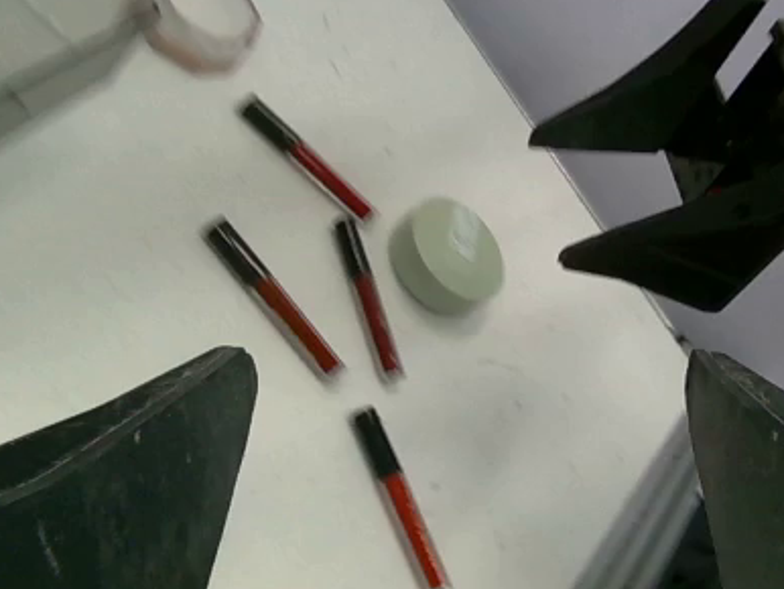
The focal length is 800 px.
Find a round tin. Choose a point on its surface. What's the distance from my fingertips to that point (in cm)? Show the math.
Where the fingertips would meet: pixel (465, 367), depth ≈ 14.9 cm
Round tin: pixel (447, 254), depth ≈ 50.4 cm
Forward = object depth - fingertip depth = 50.4 - 14.9 = 35.5 cm
Right of the fingertips ≈ -2.4 cm
Down from the fingertips ≈ -3.1 cm
Straight-line distance = sqrt(forward^2 + right^2 + down^2) = sqrt(35.5^2 + (-2.4)^2 + (-3.1)^2) = 35.7 cm
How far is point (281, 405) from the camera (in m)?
0.406
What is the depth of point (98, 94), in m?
0.413
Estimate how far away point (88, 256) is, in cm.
37.0
